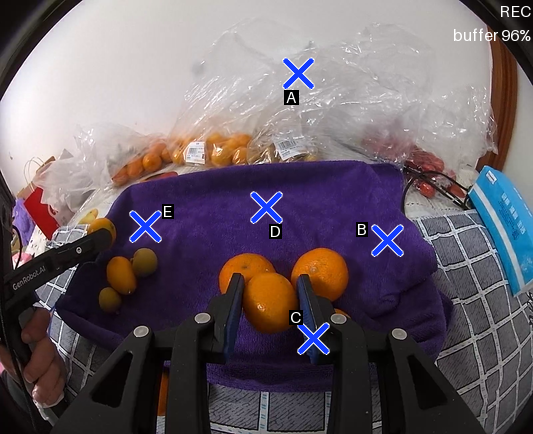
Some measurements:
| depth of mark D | 222 millimeters |
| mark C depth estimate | 71 millimeters |
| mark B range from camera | 151 millimeters |
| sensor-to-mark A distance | 233 millimeters |
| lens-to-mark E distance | 227 millimeters |
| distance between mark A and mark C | 312 millimeters |
